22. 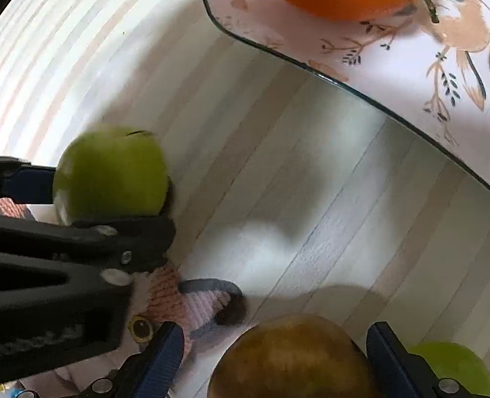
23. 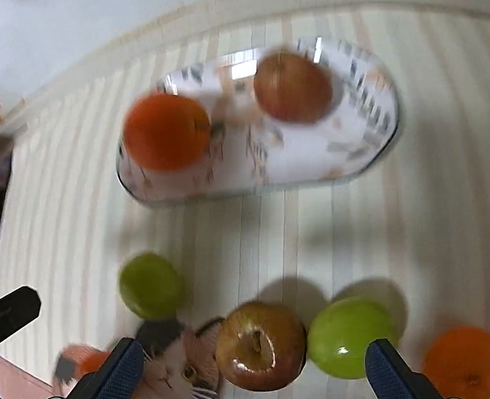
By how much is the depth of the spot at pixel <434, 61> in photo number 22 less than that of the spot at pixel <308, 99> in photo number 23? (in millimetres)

100

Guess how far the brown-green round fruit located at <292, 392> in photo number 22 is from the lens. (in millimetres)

78

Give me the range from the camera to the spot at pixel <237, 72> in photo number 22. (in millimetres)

148

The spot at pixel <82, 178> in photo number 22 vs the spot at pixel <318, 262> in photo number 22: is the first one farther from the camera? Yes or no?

No

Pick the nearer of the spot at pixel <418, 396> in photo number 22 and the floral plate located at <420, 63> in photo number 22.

spot at pixel <418, 396> in photo number 22

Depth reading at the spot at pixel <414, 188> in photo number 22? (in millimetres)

123

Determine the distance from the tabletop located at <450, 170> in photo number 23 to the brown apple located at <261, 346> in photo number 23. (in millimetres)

206

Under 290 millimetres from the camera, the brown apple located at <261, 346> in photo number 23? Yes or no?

Yes

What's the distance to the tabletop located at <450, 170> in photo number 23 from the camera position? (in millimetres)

212

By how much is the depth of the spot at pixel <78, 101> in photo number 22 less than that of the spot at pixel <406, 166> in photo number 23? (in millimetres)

54

